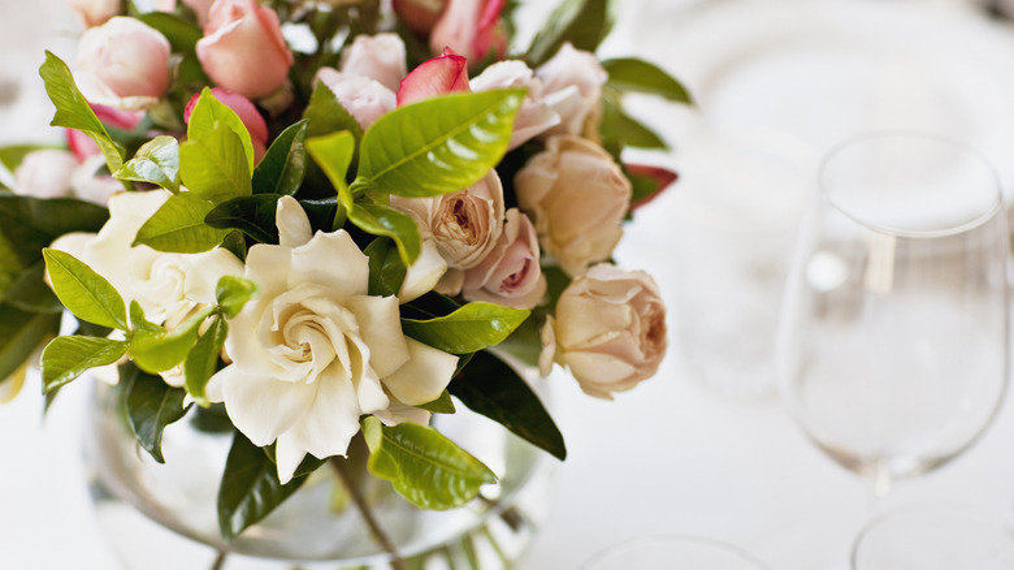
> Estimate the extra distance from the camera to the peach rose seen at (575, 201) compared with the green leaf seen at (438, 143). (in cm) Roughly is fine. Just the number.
10
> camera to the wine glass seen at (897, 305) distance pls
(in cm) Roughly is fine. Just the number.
59
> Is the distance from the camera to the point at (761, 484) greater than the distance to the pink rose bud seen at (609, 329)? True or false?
True.
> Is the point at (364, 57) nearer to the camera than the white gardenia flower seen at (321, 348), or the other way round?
white gardenia flower seen at (321, 348)
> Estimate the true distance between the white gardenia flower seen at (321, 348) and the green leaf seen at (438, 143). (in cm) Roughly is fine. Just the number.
7
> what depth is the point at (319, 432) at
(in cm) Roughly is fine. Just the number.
45
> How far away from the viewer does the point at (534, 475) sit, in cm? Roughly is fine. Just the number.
64
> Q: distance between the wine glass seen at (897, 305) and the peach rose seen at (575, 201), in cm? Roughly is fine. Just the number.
15
